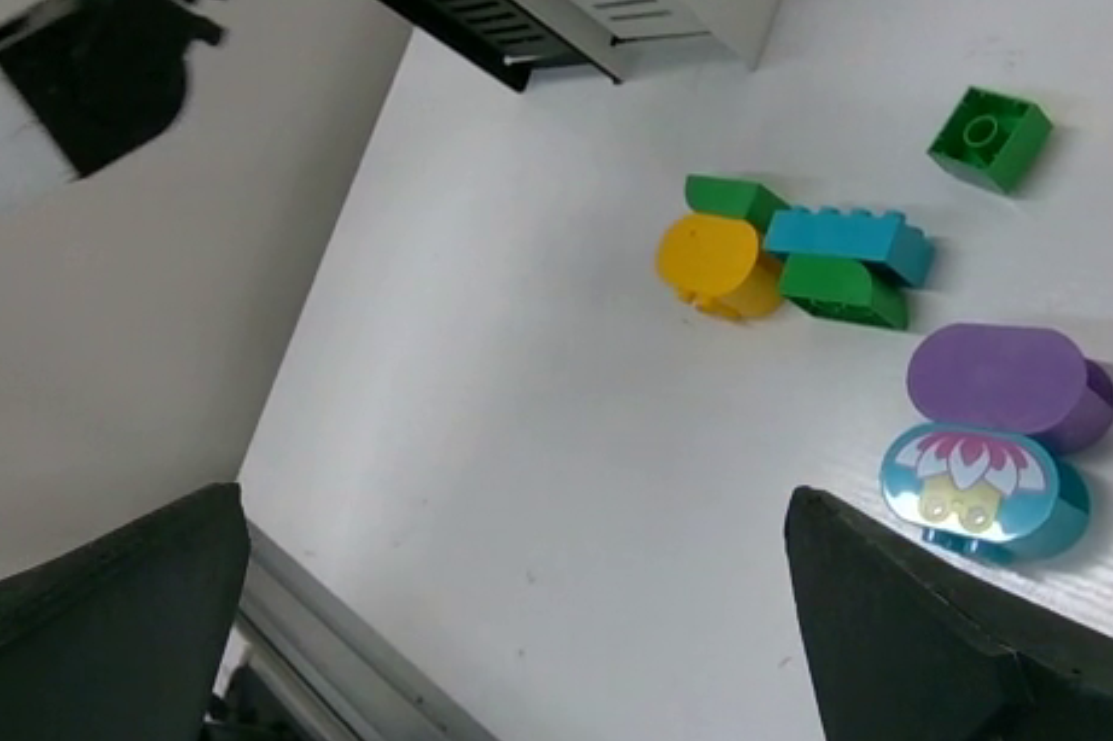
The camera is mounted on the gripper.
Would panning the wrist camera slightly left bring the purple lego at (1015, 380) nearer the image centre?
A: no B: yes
A

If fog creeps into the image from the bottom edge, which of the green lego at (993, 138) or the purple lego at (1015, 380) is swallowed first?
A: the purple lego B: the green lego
A

